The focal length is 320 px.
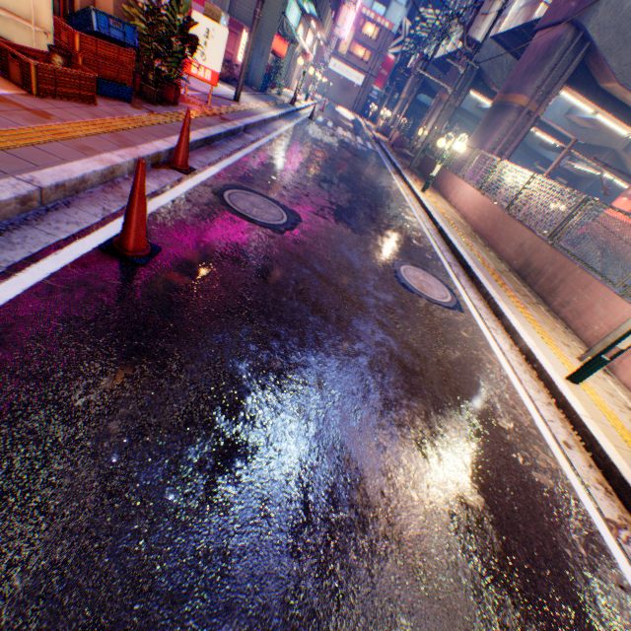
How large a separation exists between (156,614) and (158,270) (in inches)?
97.0

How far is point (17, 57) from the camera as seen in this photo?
13.4 feet

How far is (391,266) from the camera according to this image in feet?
18.6

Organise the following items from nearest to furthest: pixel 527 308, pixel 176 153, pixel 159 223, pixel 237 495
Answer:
pixel 237 495, pixel 159 223, pixel 176 153, pixel 527 308

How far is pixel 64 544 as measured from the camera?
136 cm

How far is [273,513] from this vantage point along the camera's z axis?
1.80 meters

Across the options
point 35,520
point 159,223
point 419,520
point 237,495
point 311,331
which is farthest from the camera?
point 159,223

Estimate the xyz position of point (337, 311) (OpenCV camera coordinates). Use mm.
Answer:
(263, -53, 3744)

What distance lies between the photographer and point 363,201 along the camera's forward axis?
8.54 metres

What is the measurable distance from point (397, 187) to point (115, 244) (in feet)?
40.2

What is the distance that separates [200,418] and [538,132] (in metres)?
38.1

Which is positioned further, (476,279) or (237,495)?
(476,279)

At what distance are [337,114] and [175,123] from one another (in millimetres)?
33856

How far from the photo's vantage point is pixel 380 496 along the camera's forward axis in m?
2.16

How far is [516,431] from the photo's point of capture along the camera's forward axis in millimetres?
3424

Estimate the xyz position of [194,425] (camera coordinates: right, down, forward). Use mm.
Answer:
(-762, 693, 1990)

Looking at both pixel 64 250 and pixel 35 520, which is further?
pixel 64 250

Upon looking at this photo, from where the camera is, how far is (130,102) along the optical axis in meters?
5.67

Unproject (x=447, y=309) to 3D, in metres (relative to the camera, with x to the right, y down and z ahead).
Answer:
(2.19, -0.11, 5.25)

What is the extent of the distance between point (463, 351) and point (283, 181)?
498 centimetres

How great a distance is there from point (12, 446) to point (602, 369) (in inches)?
302

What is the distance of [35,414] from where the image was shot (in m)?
1.67

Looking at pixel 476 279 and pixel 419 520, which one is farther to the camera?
pixel 476 279
